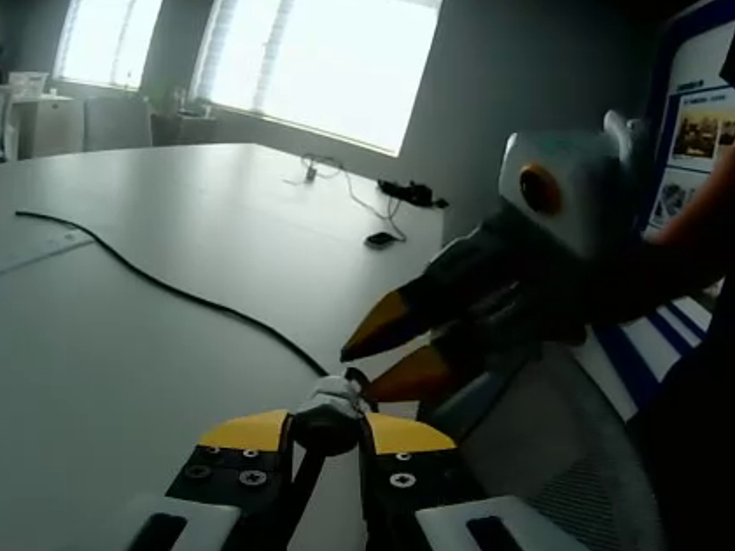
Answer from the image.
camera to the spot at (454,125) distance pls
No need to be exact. 224 cm
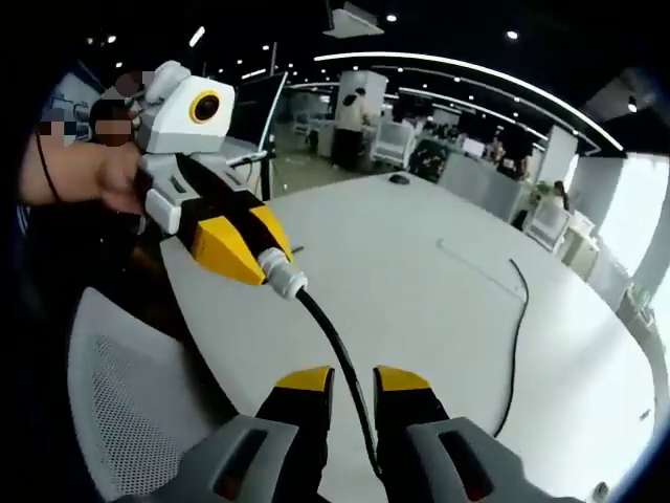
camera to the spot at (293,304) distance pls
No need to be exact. 35 cm
